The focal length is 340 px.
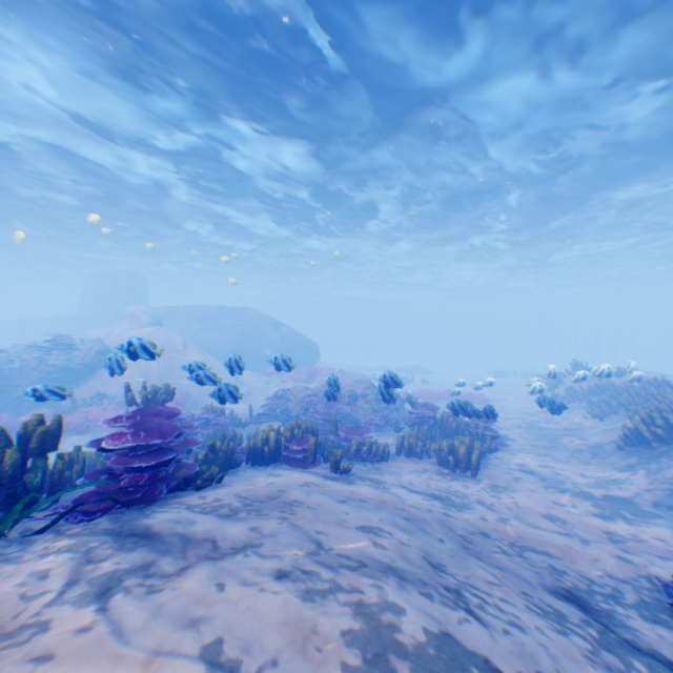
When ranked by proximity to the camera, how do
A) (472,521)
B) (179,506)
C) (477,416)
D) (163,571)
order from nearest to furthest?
(163,571) < (179,506) < (472,521) < (477,416)

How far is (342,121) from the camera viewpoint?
1427cm

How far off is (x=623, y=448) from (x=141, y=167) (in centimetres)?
2415

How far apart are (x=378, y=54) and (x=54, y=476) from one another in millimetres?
13798

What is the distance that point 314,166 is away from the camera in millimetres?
17938

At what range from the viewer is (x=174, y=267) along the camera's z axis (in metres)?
42.9

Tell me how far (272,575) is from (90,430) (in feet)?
43.9

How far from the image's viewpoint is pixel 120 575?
8.39 ft

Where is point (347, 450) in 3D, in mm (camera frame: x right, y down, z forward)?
(312, 3224, 9508)

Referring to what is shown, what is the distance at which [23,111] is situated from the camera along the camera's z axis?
13961 millimetres

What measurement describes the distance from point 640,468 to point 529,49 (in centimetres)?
1271

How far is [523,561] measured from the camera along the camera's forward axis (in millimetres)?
4684

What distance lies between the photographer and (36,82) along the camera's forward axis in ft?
40.5

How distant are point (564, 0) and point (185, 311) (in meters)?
31.0

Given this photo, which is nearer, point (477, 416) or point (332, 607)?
point (332, 607)

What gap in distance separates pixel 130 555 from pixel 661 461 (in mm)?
11195

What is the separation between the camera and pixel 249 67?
11.6m

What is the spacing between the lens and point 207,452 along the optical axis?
7023mm

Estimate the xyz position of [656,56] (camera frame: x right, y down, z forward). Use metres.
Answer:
(10.34, -9.05, 10.87)

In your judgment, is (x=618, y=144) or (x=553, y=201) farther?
(x=553, y=201)

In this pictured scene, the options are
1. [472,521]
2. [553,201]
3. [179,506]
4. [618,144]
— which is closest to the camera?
[179,506]

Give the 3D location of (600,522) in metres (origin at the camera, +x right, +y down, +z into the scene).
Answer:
(4.98, 3.49, 6.33)
